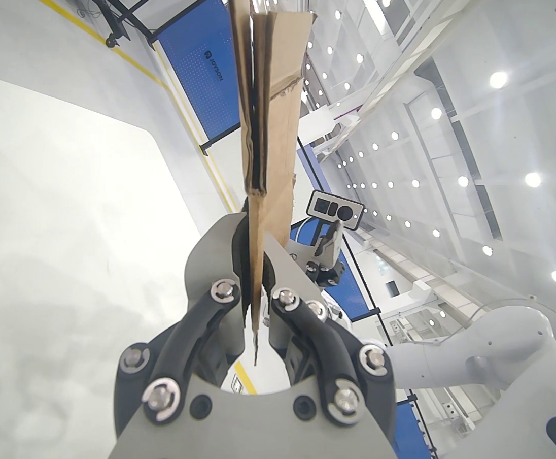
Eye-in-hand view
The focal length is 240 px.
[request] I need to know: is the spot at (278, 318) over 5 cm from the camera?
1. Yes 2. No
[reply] 1.
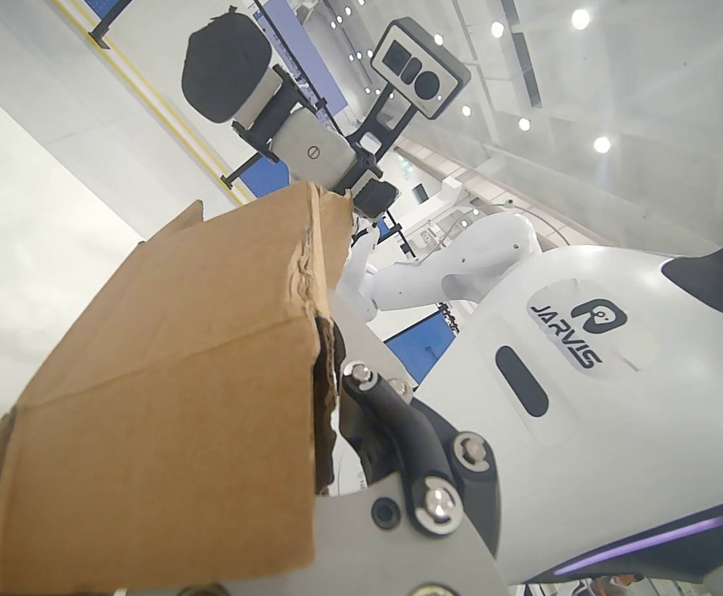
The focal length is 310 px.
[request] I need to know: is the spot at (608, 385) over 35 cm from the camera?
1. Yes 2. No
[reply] 2.
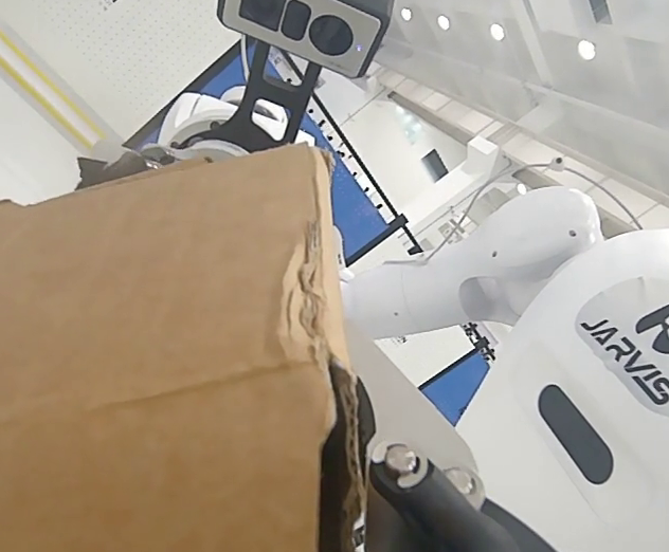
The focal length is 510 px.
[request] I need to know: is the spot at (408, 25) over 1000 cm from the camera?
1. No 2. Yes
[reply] 1.
